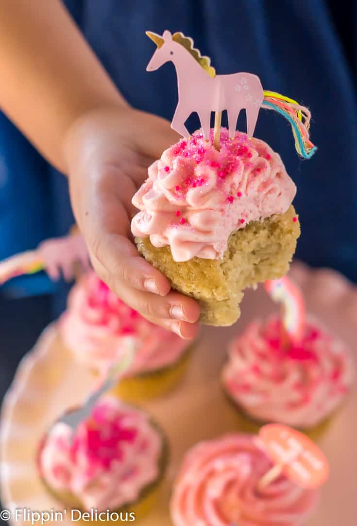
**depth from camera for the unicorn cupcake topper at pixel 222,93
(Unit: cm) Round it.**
27 centimetres

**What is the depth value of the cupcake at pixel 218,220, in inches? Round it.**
11 inches

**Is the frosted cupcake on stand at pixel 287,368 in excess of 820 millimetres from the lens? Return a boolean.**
false

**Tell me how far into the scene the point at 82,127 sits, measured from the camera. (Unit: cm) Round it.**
35 centimetres

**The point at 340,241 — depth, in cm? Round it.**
46 centimetres

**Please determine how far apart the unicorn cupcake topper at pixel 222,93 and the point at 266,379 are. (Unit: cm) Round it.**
19 centimetres

